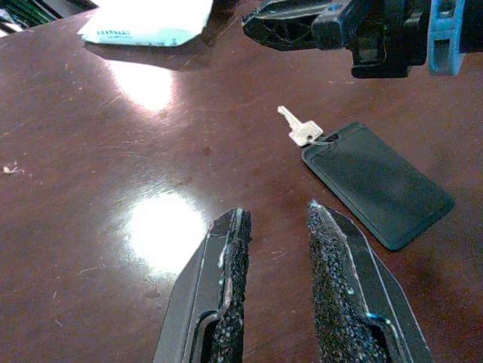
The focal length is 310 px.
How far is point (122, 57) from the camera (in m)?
0.366
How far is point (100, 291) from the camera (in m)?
0.211
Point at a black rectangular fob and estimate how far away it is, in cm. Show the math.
Position in the image: (376, 183)
Edge pixels: (333, 133), (425, 229)
Apparent size = sqrt((425 - 333)^2 + (229 - 133)^2) = 133 px
Actual size ≈ 10.4 cm
Distance = focal length * actual size / apparent size = 310 * 10.4 / 133 = 24.2 cm
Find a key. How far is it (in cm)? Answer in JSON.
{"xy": [300, 128], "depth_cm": 27.2}
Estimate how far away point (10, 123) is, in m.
0.324
